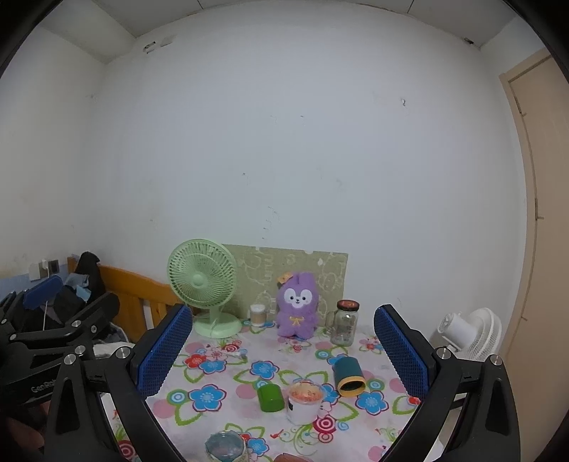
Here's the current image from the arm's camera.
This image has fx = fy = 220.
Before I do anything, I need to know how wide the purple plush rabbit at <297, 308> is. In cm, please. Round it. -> 14 cm
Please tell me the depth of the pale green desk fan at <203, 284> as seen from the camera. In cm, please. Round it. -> 57 cm
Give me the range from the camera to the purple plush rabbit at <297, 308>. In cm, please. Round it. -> 68 cm
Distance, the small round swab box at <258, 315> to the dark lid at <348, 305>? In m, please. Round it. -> 0.32 m
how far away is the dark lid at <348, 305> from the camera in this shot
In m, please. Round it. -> 0.63 m
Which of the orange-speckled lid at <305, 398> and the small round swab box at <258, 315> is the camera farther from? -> the small round swab box
